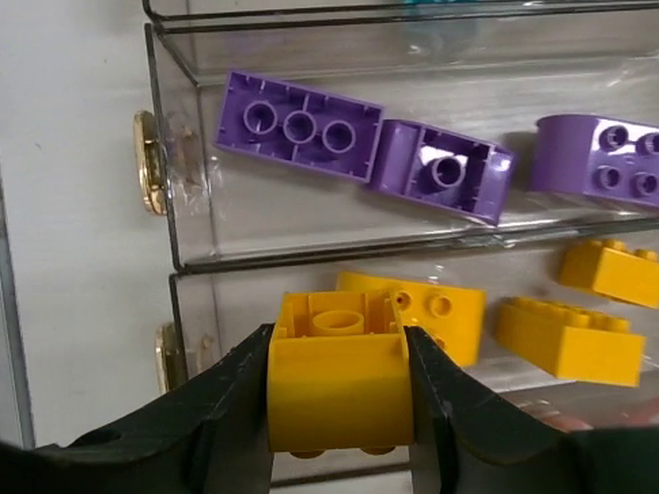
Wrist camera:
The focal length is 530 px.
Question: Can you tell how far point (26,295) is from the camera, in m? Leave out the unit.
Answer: 0.237

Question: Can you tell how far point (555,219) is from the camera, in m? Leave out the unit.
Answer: 0.245

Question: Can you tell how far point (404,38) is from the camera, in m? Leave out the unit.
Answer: 0.235

